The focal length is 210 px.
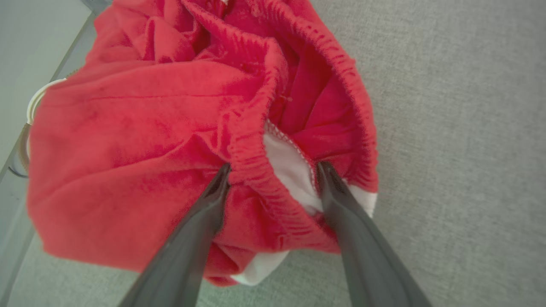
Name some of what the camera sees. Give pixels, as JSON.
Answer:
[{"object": "white ring", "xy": [36, 96]}, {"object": "crumpled red garment", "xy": [149, 128]}]

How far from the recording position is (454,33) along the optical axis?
107mm

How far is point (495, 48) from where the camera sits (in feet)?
0.331

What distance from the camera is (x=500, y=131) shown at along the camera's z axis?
9.3 centimetres

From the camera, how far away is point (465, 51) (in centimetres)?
10.4
